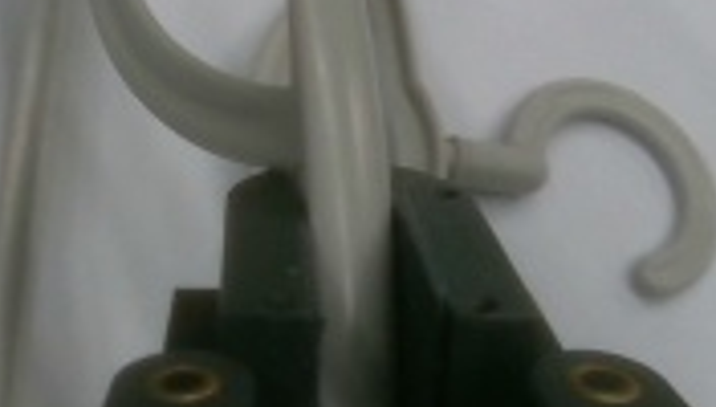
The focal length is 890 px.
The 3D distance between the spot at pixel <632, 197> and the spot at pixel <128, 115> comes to 13.7 centimeters.
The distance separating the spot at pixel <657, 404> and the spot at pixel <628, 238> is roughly 18.1 centimeters.
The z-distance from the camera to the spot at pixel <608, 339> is 22.8 centimeters.
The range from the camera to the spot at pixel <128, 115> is 21.4 centimeters.
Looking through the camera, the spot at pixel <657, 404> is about 6.9 centimeters away.
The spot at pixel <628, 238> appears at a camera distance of 24.3 centimeters.
